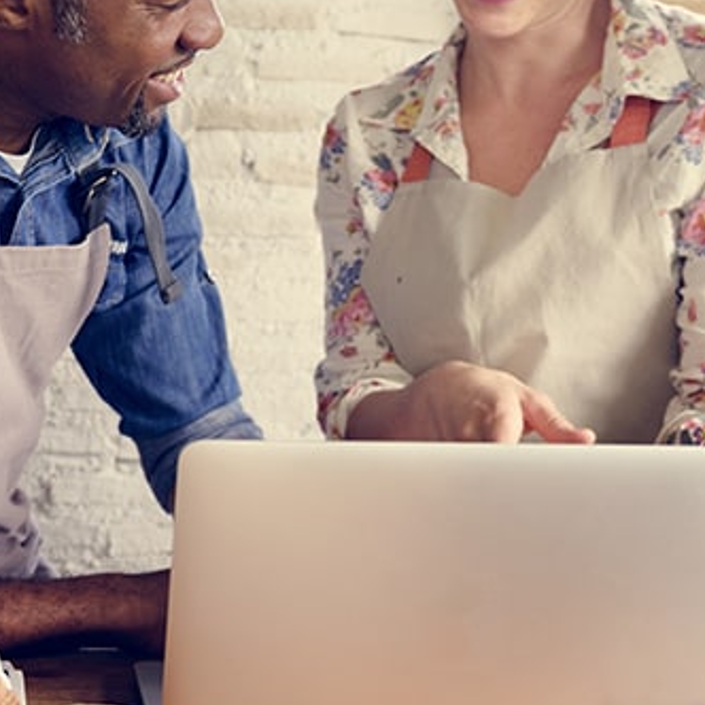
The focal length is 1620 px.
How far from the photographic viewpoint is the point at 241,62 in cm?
272

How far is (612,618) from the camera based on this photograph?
1.11m

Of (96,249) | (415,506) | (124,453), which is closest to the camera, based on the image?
(415,506)

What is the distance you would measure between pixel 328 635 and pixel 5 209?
0.74 metres

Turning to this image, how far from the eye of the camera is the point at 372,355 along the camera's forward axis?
189 centimetres

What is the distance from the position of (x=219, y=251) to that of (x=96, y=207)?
101cm

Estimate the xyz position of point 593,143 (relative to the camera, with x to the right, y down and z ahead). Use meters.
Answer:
(0.27, -0.24, 1.86)

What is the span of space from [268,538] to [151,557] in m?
1.77

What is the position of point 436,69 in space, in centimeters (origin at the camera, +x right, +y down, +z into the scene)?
(10, -34, 198)

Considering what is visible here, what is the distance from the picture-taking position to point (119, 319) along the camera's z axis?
1.89 meters

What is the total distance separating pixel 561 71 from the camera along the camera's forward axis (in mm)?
1952

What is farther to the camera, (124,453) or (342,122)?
(124,453)

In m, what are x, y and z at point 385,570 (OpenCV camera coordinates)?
(0.02, 0.14, 1.08)

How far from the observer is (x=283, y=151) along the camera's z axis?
2.74 metres

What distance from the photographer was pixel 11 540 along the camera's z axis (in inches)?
71.8

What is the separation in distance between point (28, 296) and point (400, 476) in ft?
2.36

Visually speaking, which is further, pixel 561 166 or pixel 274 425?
pixel 274 425

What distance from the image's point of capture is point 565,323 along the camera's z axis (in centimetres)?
188

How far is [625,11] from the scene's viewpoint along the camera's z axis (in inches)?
74.3

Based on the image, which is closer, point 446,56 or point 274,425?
point 446,56

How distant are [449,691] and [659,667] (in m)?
0.15

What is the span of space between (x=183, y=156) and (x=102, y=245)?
8.2 inches

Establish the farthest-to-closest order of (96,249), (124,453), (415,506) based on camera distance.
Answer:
(124,453) → (96,249) → (415,506)
